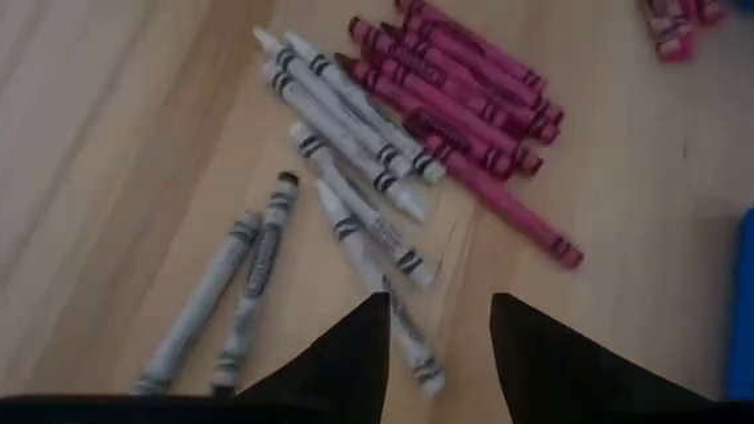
Looking at a see-through print of this image from behind, is the silvery crayon at pixel (424, 366) to the right or left of the silvery-grey crayon at pixel (155, 379)? Left
If the image were rotated 90 degrees clockwise, would the silvery crayon at pixel (424, 366) be above or below the grey crayon at pixel (287, 87)? Below
Suppose a pointer is wrongly resting on the grey crayon at pixel (287, 87) instead of the silvery-grey crayon at pixel (155, 379). To fix it, should it slide right or left in the picture? Left
In pixel coordinates where y counts downward from the top row, which of the grey crayon at pixel (287, 87) or the silvery crayon at pixel (424, 366) has the smaller y value? The grey crayon
